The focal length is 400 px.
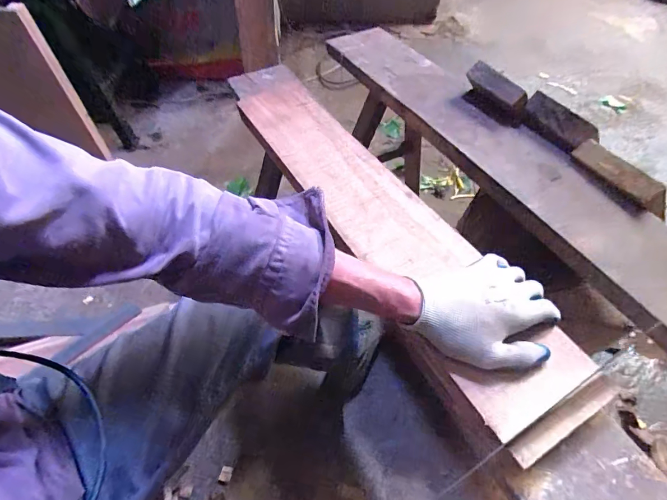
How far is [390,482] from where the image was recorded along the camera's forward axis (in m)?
0.776

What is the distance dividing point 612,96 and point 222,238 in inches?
77.15

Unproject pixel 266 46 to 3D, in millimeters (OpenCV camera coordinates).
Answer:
(-254, -770, 1528)

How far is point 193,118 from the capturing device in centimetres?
156.4

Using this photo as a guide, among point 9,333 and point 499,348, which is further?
point 9,333

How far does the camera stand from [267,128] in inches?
26.08

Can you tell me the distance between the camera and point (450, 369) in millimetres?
402

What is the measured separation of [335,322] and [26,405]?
436 millimetres

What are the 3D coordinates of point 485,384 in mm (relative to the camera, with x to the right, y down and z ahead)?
(147, 130, 390)

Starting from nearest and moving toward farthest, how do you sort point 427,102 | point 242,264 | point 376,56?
point 242,264
point 427,102
point 376,56

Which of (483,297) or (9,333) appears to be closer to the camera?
(483,297)

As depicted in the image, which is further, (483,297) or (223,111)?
(223,111)

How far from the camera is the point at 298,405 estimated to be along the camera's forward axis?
85.0 centimetres

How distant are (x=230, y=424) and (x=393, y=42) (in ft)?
2.967

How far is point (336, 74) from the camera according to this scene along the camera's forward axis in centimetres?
155.3

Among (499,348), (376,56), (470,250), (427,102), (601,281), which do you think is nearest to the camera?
(499,348)

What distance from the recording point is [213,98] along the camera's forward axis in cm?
153.4

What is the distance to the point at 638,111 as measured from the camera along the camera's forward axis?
1.664 meters

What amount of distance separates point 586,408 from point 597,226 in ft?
0.987

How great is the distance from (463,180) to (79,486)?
1244mm

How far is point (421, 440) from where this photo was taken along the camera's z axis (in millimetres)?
817

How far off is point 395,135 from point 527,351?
1.248 metres

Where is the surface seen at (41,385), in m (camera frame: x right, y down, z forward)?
(-0.316, 0.147, 0.436)
